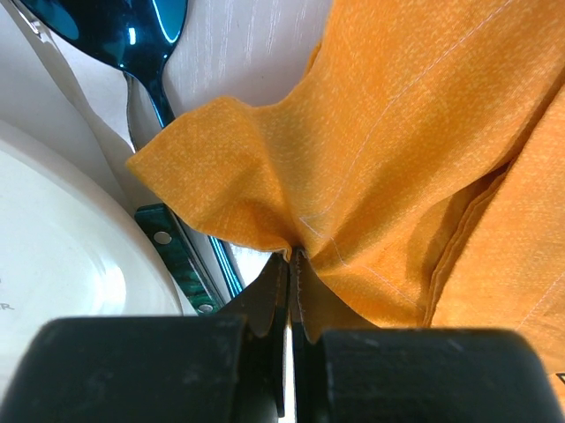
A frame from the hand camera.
Between the plate located at <53, 264> and the spoon located at <132, 35>, the more distant from the lens is the plate.
Between the green handle located at <175, 251> and the point at <214, 50>, the more distant from the lens is the green handle located at <175, 251>.
Between the point at <346, 12> and the point at <527, 184>, the more distant from the lens is the point at <527, 184>.
